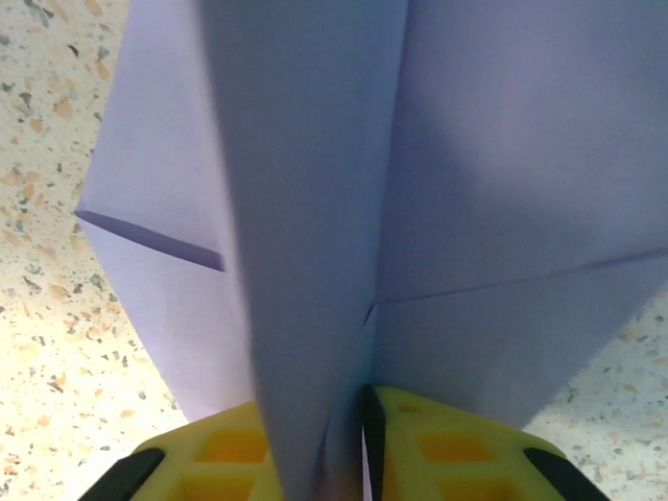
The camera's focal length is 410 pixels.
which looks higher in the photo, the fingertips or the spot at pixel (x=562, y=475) In the photo, the fingertips appear higher than the spot at pixel (x=562, y=475).
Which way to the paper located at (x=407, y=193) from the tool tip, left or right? Right for the paper located at (x=407, y=193).
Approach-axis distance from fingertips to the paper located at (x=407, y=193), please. 11 millimetres along the approach axis.
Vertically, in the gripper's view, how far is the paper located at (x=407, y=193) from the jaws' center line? Nudge it 47 millimetres up.
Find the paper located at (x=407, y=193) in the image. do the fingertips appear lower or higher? The fingertips are lower in the image.
